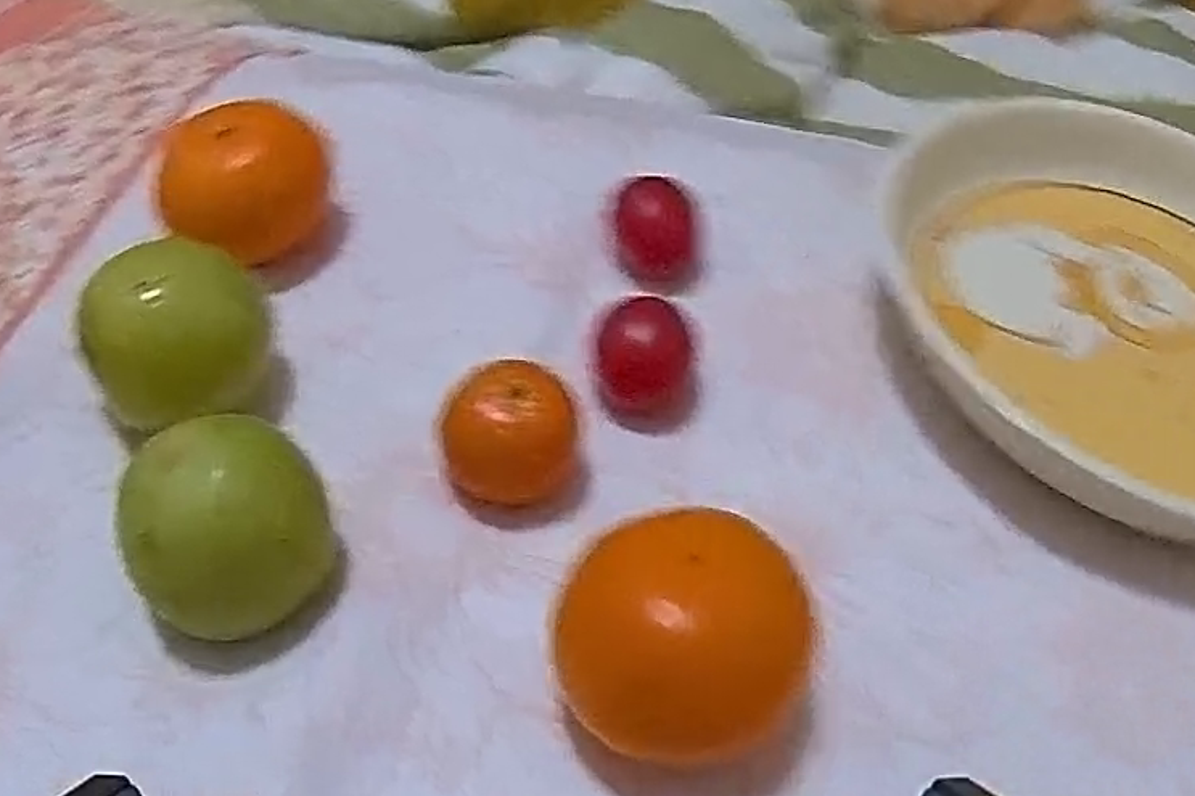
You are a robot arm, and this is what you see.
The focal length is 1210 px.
Edge to edge, the green fruit seen at (225, 526) spans 2 inches.
Checking the bowl against the green fruit seen at (225, 526), the farther from the camera turns out to be the bowl.
